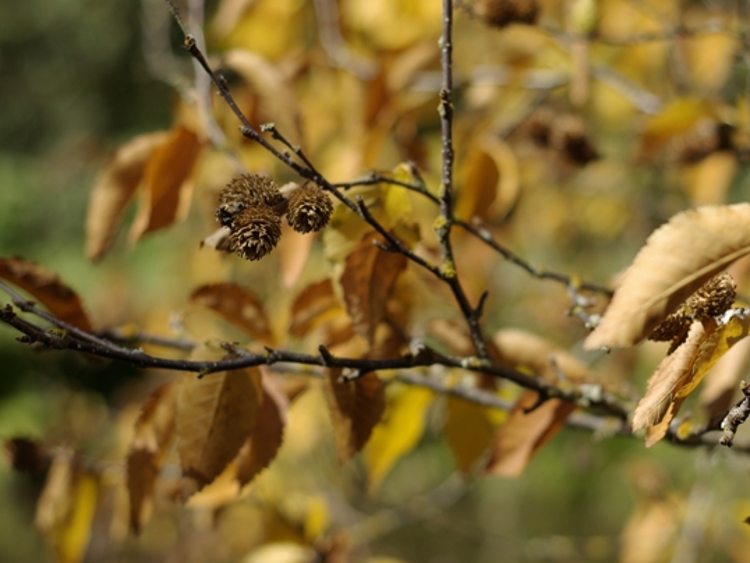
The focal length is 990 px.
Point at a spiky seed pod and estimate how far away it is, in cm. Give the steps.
Pixel: (696, 310)
Opposite edges: (651, 340), (733, 280)
Size in pixels = sqrt((733 - 651)^2 + (340 - 280)^2) = 102 px
True size: about 2.2 cm
Depth = focal length * true size / size in pixels = 990 * 2.2 / 102 = 21.4 cm
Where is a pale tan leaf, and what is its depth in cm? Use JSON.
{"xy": [680, 268], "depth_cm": 19.2}
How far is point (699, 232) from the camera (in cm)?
19.2
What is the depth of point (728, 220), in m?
0.194
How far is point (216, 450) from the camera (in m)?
0.247
